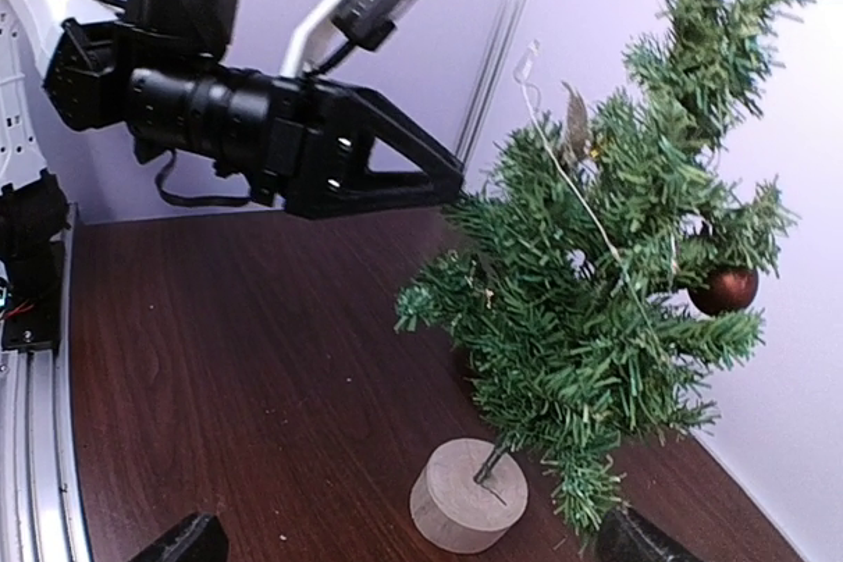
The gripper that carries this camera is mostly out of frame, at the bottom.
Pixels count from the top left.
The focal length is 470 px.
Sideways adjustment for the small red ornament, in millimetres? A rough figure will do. 173 to the right
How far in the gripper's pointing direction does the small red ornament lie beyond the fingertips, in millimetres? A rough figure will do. 133
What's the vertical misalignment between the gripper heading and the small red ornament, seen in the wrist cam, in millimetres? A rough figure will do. 3 up
